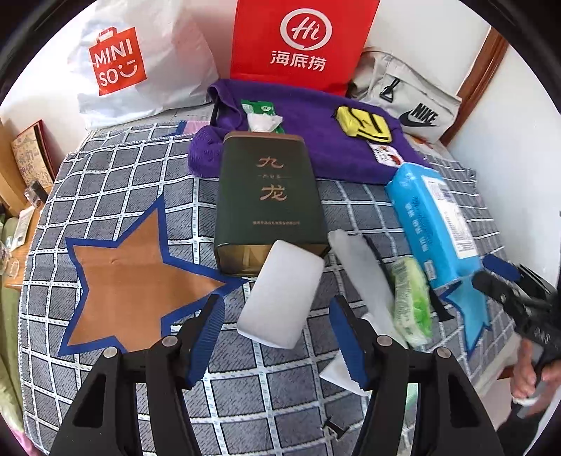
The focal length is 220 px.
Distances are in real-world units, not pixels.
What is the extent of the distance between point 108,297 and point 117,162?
0.597 feet

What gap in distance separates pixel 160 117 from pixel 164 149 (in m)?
0.090

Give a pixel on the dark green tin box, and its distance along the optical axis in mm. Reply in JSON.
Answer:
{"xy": [270, 200], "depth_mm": 148}

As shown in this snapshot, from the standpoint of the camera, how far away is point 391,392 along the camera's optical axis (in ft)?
0.153

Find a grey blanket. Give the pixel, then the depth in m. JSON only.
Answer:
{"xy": [116, 182], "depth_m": 0.200}

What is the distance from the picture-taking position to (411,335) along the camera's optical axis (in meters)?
0.142

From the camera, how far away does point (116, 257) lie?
16.2cm

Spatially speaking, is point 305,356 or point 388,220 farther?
point 388,220

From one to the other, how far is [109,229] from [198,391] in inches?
6.90

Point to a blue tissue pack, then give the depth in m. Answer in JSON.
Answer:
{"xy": [435, 220], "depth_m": 0.191}

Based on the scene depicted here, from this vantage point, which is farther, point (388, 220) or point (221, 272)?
point (388, 220)

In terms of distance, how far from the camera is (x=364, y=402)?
0.145 meters

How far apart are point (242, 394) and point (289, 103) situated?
415 millimetres

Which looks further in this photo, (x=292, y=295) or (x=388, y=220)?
(x=388, y=220)

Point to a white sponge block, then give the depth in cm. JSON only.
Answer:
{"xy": [280, 298], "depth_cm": 11.2}

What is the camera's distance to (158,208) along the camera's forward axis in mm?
197

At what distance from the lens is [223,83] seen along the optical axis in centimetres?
27.3

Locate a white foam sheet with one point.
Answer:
[361,266]

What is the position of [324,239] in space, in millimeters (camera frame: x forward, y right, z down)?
(143, 32, -3)

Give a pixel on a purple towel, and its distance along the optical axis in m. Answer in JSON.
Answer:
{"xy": [315, 140], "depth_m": 0.287}

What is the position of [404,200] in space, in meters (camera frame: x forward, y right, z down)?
(0.238, 0.163, -0.055)

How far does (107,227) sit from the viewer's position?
173 mm

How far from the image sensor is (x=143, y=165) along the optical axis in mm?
217
